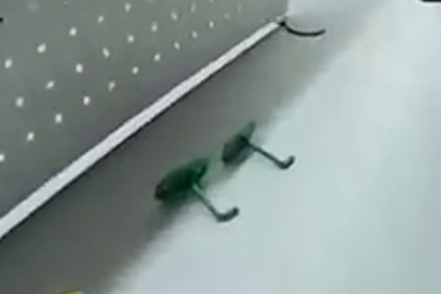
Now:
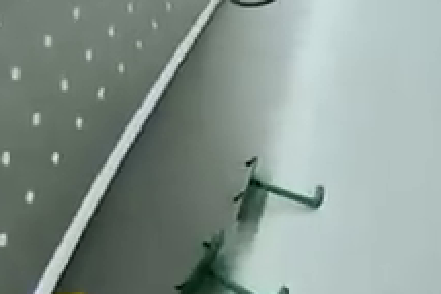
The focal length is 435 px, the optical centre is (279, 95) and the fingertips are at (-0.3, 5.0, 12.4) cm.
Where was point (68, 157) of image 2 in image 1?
[96, 104]
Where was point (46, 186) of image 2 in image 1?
[73, 115]
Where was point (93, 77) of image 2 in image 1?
[131, 56]
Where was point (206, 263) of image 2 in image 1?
[189, 178]
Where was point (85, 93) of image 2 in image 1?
[121, 65]
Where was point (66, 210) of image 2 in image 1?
[83, 141]
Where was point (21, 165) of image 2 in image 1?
[56, 94]
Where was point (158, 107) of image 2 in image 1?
[186, 96]
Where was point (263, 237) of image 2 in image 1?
[238, 177]
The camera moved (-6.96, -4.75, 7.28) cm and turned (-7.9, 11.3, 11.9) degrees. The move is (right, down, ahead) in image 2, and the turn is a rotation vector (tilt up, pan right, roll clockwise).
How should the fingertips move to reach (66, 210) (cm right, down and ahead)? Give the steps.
Same point in image 1: (83, 141)
Lens distortion: too large to triangulate
Depth by eye ≈ 20.5 cm
Right of the camera ≈ -11.3 cm
Down from the camera ≈ 6.1 cm
From the fingertips = (right, down, depth) - fingertips = (-11.3, 6.1, 20.5) - (-0.3, 5.0, 12.4) = (-11.0, 1.1, 8.1) cm
Is that point where the fingertips would close? no
